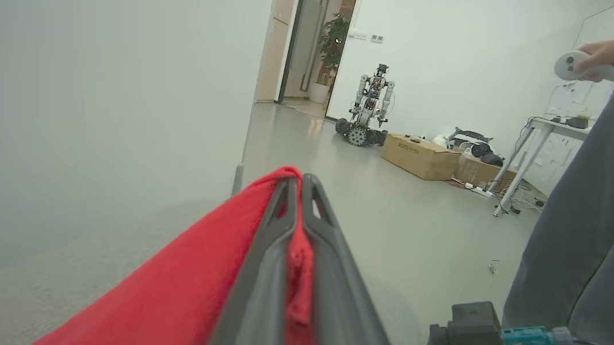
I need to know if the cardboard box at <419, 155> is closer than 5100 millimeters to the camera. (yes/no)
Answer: yes
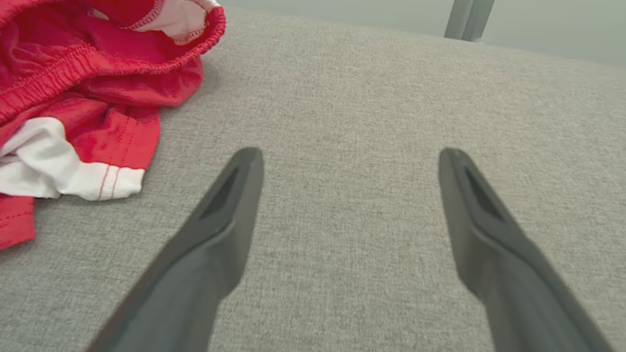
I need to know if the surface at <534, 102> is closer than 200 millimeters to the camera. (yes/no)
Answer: no
